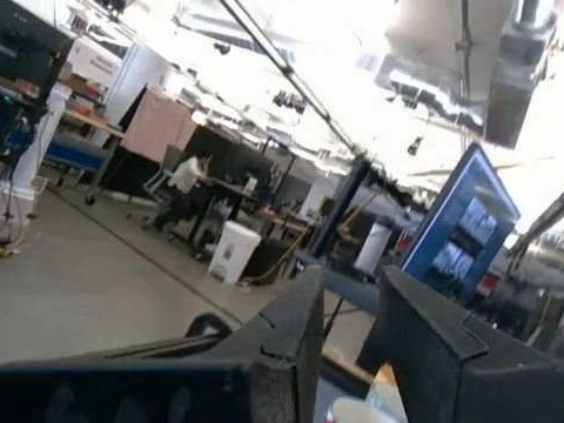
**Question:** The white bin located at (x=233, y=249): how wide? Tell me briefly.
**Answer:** I'd say 0.33 m.

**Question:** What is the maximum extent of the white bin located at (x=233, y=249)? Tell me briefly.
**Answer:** About 0.54 m, I think.

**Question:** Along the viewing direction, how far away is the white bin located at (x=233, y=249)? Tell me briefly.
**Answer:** Estimated at 3.57 m.

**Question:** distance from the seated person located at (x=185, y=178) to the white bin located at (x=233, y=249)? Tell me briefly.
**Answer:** 0.95 m

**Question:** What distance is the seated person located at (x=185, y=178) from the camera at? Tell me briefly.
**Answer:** Depth: 3.87 m.

